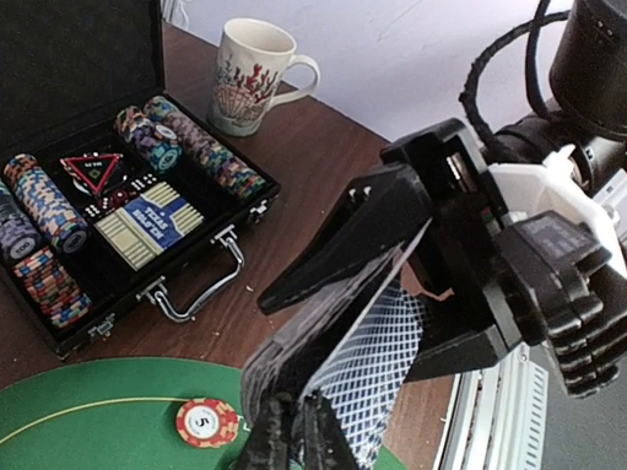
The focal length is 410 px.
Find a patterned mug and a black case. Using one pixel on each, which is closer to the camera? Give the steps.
Patterned mug: at (255, 54), depth ≈ 45.1 cm
Black case: at (34, 41), depth ≈ 34.1 cm
Compare the depths: 34.1 < 45.1
Closer to the camera: black case
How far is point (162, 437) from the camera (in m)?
0.28
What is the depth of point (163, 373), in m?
0.31
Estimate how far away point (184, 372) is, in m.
0.32
